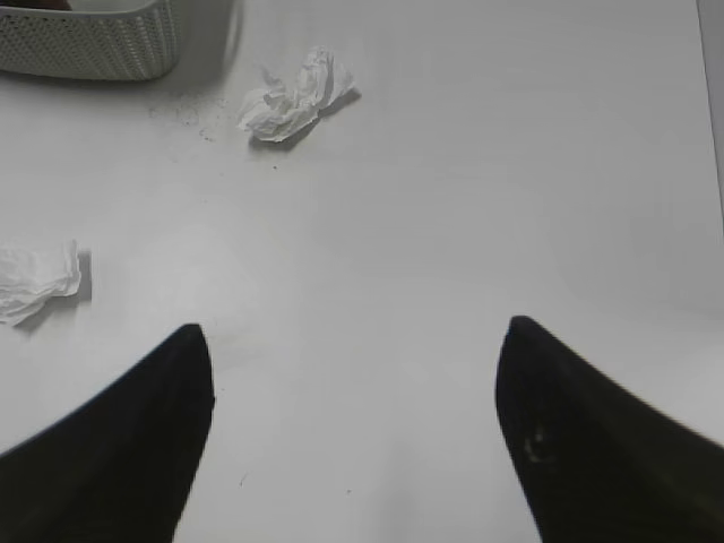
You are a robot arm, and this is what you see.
Determine if the end effector, advanced 50 cm along its pointing direction, would still be short of the tissue at (275, 112).
no
Determine if the end effector, advanced 39 cm along its pointing direction, would still be short of the basket at (121, 45).
no
For alignment with the basket at (121, 45), what lateral step should the arm take (cm)? Positive means right.
-15.3
